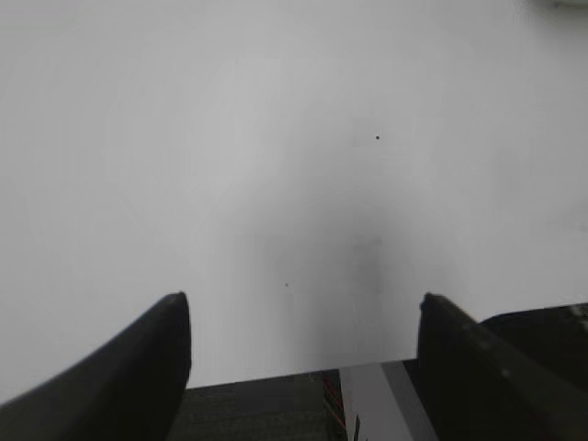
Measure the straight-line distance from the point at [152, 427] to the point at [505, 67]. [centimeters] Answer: 30.3
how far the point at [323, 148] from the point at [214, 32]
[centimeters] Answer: 10.6
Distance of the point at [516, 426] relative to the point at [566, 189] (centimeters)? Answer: 29.0
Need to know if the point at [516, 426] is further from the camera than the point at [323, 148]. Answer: no
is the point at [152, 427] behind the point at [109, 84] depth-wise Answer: no
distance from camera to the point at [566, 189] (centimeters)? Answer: 31.3
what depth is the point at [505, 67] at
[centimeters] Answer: 30.4
